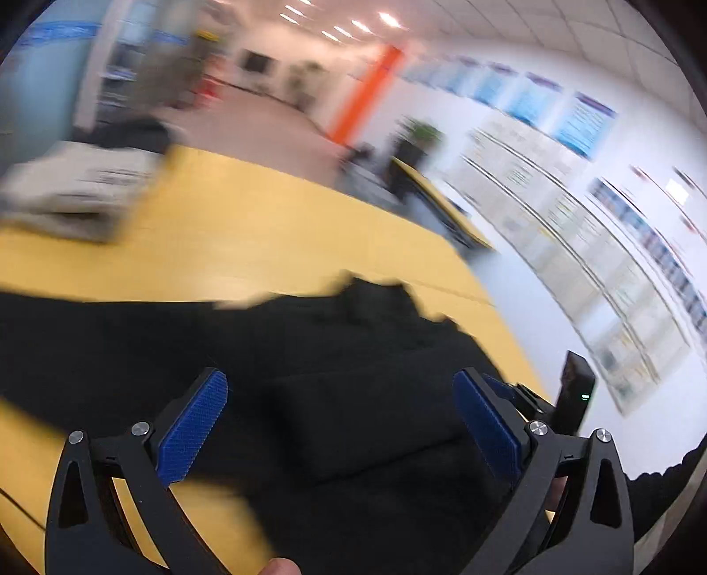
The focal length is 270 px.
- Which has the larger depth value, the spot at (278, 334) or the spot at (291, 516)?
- The spot at (278, 334).
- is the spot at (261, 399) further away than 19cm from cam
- Yes.
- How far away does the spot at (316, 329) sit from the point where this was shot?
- 34.0cm.
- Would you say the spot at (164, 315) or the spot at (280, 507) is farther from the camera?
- The spot at (164, 315).
